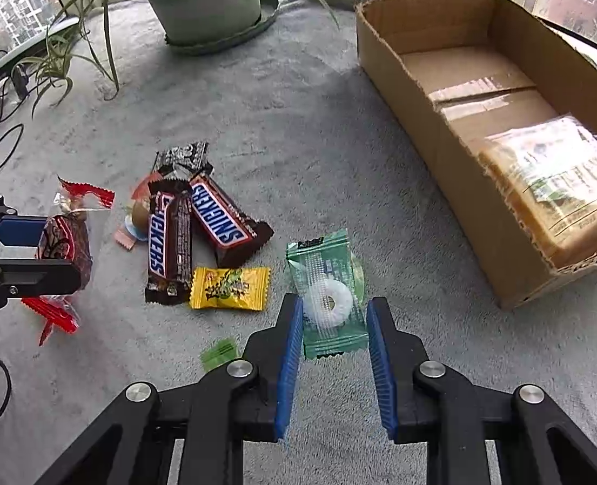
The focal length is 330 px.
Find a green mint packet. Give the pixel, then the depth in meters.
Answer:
(329, 298), 0.123 meters

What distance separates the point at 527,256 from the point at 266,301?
142 millimetres

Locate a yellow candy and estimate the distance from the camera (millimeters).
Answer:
(229,287), 193 millimeters

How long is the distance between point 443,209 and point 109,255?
0.800 feet

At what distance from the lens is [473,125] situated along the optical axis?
219 mm

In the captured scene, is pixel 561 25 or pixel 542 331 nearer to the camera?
pixel 542 331

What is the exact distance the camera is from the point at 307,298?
0.409 feet

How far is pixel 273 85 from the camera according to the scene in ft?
0.912

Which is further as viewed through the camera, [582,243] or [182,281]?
[182,281]

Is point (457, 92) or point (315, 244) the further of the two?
point (457, 92)

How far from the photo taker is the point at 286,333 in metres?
0.101

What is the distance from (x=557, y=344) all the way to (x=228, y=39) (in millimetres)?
401

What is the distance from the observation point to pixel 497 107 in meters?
0.224

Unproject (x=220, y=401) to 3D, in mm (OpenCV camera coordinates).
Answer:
(-19, 37, 70)

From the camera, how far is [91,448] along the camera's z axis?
51 mm

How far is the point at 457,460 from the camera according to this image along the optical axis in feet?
0.157

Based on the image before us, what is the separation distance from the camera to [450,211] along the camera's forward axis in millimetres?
197

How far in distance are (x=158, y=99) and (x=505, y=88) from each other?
340 millimetres

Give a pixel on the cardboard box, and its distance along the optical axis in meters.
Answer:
[443,161], 0.178 meters

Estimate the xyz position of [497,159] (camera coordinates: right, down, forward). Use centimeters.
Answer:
(11.5, -4.8, 16.5)
